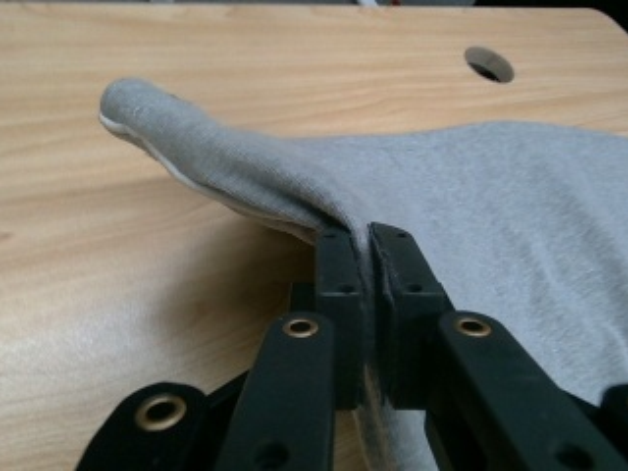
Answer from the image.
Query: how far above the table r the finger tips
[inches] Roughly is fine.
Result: 4
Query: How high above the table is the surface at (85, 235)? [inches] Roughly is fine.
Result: 0
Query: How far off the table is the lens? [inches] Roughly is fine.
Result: 8
